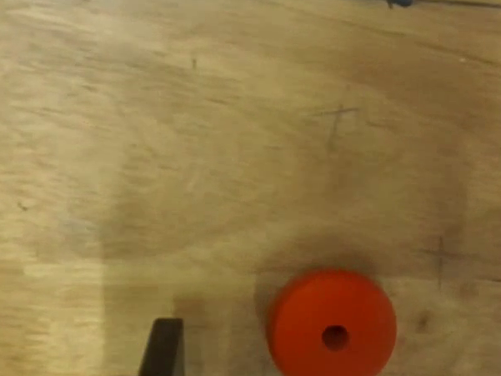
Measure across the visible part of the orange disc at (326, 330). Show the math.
Real size ≈ 3.6 cm
Endpoints: (268, 330), (396, 330)
Size in the image = 396 − 268 = 128 px
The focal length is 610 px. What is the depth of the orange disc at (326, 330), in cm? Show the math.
Depth = focal length × real size / size in the image = 610 × 3.6 / 128 = 17.2 cm
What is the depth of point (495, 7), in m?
0.158
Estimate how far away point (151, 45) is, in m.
0.157
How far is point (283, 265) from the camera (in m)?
0.175
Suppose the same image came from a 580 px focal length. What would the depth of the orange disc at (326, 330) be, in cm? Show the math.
Depth = focal length × real size / size in the image = 580 × 3.6 / 128 = 16.3 cm
